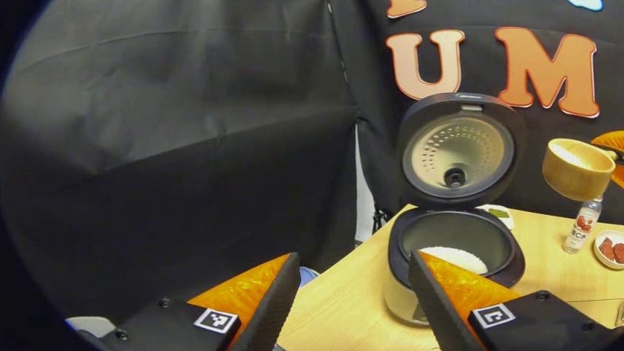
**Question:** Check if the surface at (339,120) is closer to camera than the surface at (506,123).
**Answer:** No

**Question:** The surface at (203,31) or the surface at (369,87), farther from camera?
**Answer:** surface at (369,87)

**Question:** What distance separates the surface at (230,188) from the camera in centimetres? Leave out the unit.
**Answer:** 71.5

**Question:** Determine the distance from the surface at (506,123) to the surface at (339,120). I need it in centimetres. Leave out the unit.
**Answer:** 81.4

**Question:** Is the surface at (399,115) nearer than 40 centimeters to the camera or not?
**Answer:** No

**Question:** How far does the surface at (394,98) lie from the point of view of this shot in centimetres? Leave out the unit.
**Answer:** 96.9

